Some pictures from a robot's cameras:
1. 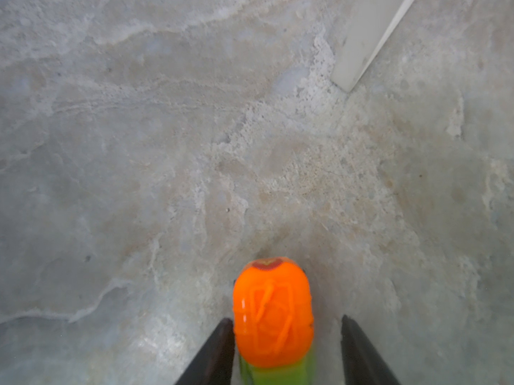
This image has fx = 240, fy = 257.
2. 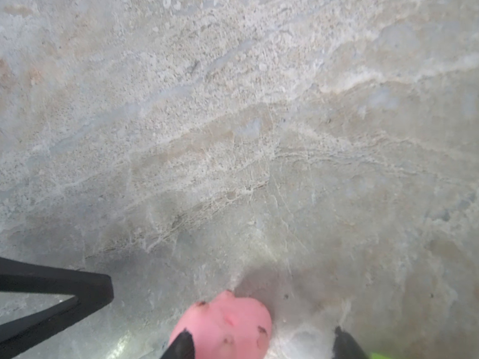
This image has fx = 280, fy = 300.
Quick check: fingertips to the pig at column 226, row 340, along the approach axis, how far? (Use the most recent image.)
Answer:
roughly 0.4 inches
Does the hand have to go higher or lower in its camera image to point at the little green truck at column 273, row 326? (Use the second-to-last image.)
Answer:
up
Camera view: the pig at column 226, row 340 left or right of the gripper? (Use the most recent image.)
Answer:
left
